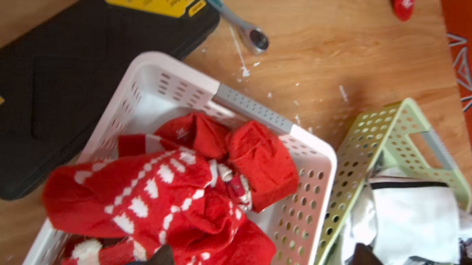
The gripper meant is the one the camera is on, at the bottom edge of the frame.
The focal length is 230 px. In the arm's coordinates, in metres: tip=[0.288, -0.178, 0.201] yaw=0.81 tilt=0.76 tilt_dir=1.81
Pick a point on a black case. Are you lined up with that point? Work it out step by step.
Black case: at (52, 86)
Going straight down, the gripper lands at: (202, 209)
Gap right in the image ≈ -0.116 m
Gap up in the image ≈ 0.095 m
Image right, in the arm's axes = (cos(yaw), sin(yaw)) = (cos(0.81), sin(0.81)) = (0.689, 0.724)
Image up, in the arm's axes = (-sin(yaw), cos(yaw)) = (-0.724, 0.689)
Move = gap right × image right + gap up × image up = -0.116 × (0.689, 0.724) + 0.095 × (-0.724, 0.689) = (-0.149, -0.019) m
Target = tip + move = (0.288, -0.178) + (-0.149, -0.019) = (0.139, -0.197) m
Length of the move = √((-0.149)² + (-0.019)²) = 0.150 m
Lined up (within 0.02 m)? 0.150 ≥ 0.02, so no
